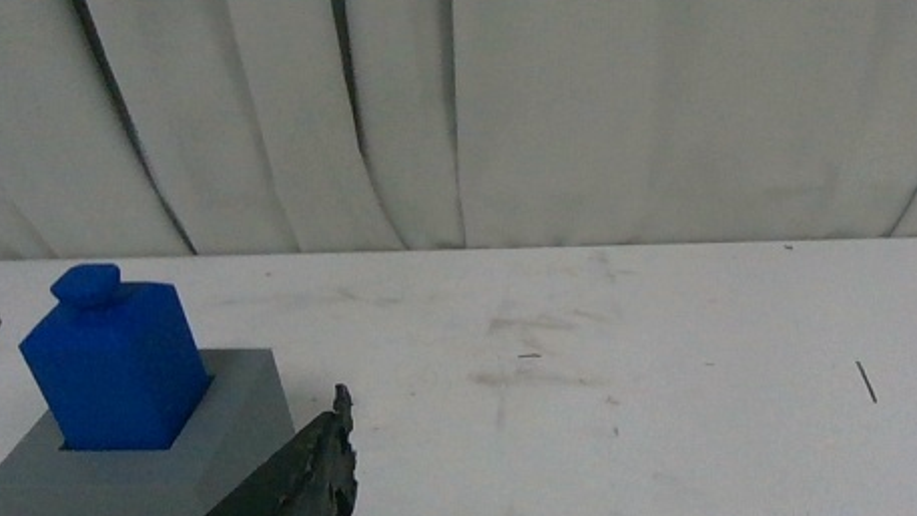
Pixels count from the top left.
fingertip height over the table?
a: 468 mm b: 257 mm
b
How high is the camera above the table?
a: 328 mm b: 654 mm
a
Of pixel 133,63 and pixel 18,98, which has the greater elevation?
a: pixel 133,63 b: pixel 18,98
a
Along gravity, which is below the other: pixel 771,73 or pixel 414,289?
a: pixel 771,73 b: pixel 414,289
b
